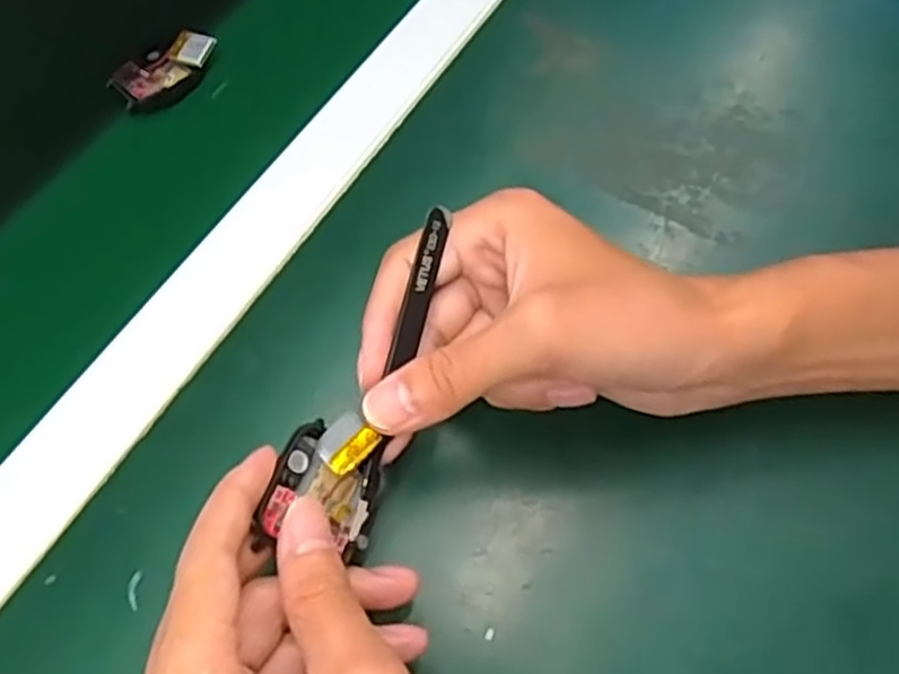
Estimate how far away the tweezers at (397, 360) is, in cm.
28.1
